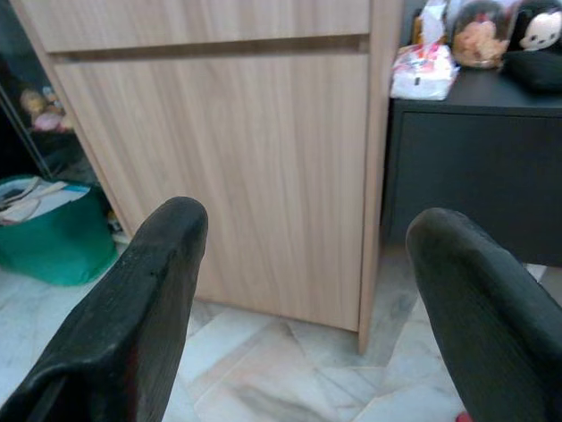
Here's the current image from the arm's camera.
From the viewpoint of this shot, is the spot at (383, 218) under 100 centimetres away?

Yes

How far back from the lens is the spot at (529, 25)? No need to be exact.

Roughly 76 centimetres from the viewpoint.

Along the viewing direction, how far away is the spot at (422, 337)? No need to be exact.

Depth: 88 centimetres.

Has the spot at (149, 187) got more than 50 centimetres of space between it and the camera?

Yes

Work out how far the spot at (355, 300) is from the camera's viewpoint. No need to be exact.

The camera is 75 centimetres from the spot at (355, 300).

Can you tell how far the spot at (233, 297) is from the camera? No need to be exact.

The camera is 89 centimetres from the spot at (233, 297).

